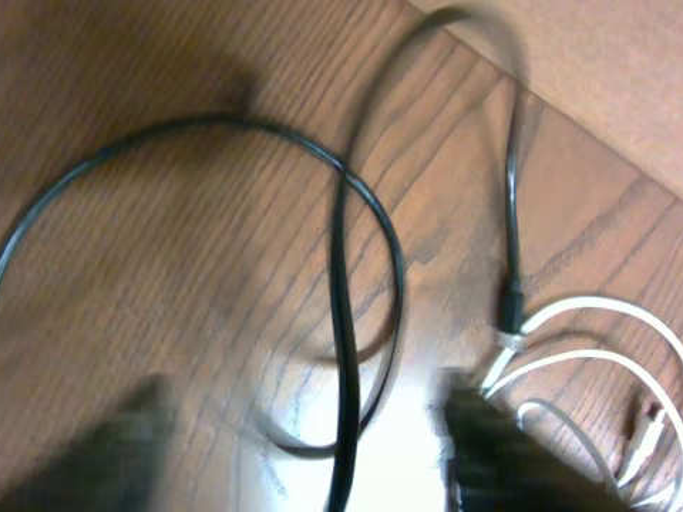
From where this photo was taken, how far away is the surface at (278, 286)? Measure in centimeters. 19.4 centimeters
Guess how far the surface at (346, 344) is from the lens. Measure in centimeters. 20.1 centimeters
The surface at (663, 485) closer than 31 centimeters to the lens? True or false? True
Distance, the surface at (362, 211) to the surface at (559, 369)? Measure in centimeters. 11.8 centimeters
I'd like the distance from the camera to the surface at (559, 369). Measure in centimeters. 22.3 centimeters
